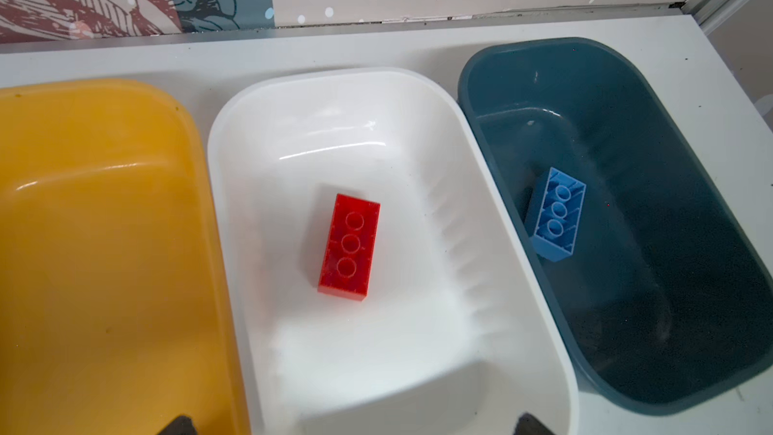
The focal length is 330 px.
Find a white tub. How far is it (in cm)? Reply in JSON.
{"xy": [394, 384], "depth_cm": 21.7}
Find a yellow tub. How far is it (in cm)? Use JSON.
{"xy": [61, 336], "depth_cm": 19.8}
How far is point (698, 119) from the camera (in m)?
0.350
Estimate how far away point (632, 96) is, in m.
0.262
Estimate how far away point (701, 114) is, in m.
0.353
